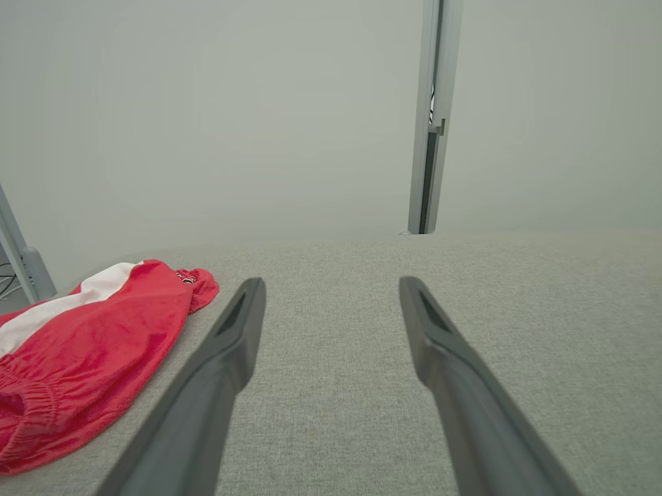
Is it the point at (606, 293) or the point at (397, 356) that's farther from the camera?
the point at (606, 293)
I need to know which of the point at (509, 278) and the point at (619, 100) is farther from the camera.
the point at (619, 100)
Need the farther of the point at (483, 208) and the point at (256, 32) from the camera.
the point at (483, 208)
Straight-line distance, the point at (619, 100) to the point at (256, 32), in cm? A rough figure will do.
77 centimeters
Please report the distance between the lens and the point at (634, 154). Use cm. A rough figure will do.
74 centimeters
